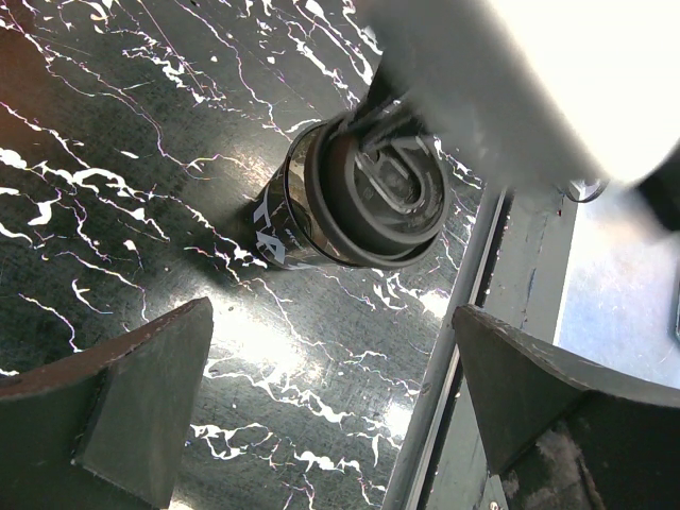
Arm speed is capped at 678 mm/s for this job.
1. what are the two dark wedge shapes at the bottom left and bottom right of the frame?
the gripper's fingers
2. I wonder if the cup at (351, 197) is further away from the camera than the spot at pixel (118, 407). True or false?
True
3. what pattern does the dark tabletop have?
white marble-like veins
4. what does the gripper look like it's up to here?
It seems to be moving in to grasp something on the table, or to have just let go of it.
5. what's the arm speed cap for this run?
678 mm/s
